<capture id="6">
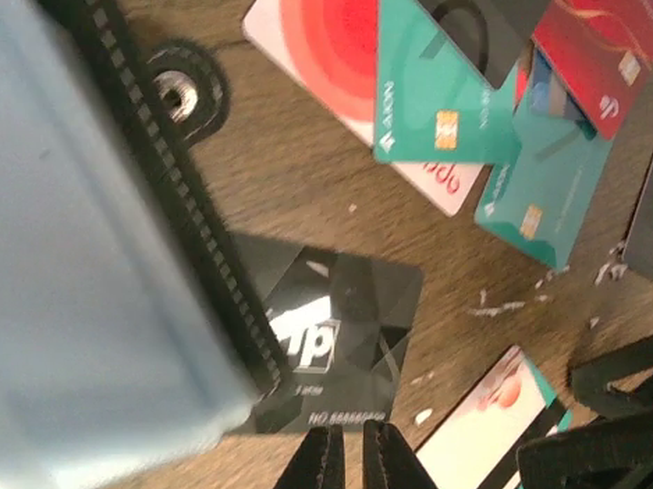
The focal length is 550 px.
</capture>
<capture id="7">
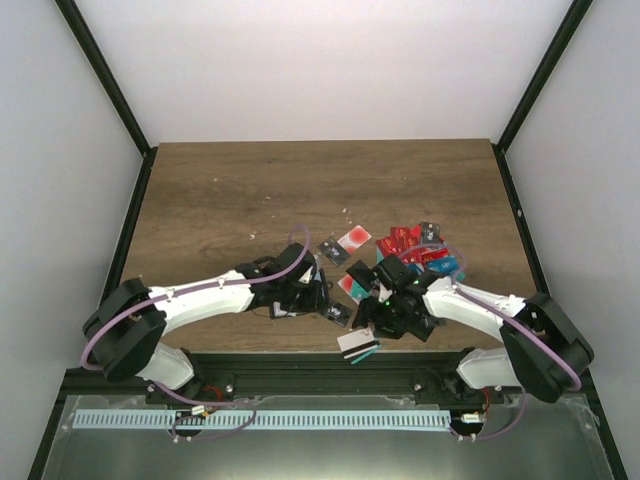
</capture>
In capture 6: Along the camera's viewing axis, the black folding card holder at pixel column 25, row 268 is 9 cm out.
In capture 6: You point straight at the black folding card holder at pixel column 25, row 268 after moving 6 cm to the left and 3 cm up.
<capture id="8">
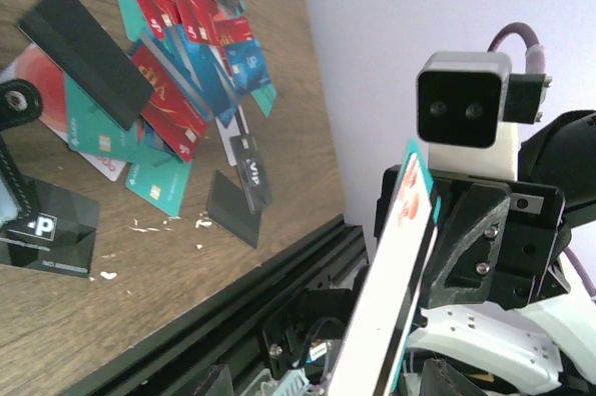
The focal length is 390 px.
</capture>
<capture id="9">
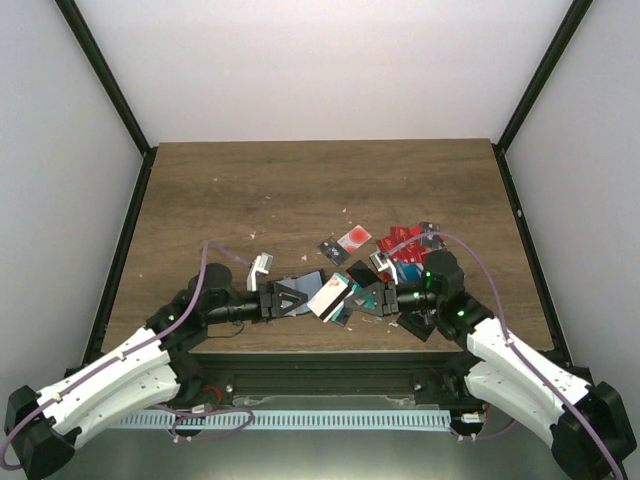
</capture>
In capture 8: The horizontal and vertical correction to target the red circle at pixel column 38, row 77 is 18 cm to the left and 6 cm up.
